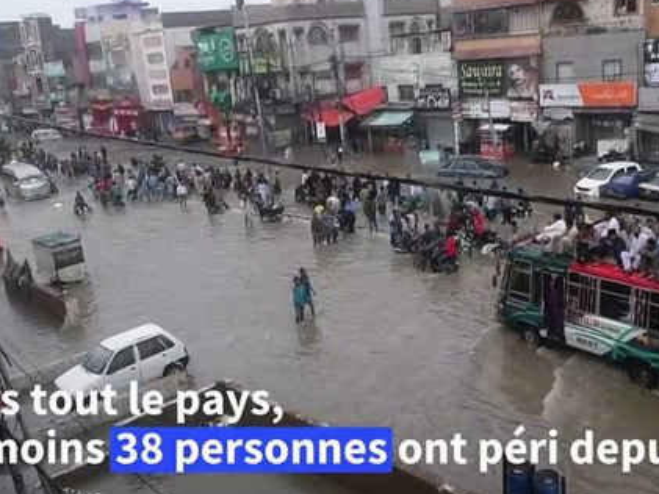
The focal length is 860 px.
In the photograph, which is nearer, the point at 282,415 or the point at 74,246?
the point at 282,415

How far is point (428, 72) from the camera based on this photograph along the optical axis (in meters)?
42.8

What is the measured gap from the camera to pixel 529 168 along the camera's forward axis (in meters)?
34.2

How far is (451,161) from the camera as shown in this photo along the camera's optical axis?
32.7m

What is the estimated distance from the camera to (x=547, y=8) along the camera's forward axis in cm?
3487

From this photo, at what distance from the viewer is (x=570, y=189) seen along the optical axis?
96.0 ft

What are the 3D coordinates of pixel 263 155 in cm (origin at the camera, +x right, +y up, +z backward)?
(-334, 470, -4484)

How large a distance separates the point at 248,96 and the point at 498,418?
134 ft

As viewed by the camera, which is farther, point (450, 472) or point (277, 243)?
point (277, 243)

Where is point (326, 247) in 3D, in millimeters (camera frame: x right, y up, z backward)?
(-77, -24, -24451)

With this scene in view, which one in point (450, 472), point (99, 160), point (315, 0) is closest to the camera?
point (450, 472)

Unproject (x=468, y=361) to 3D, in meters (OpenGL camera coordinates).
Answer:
(2.46, -2.03, -15.03)

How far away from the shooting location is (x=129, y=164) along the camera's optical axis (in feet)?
162

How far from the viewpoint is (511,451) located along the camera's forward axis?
11.6 m

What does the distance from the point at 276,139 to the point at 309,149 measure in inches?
84.7

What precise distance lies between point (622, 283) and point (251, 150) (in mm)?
38474

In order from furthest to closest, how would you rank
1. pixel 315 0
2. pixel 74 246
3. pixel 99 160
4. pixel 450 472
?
pixel 315 0, pixel 99 160, pixel 74 246, pixel 450 472

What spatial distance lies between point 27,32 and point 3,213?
50.3m

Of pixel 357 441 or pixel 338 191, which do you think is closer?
pixel 357 441

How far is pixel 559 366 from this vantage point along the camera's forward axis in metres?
14.3

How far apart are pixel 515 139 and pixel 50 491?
3089cm

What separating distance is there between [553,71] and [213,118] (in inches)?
1036

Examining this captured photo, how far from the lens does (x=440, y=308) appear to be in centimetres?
1808
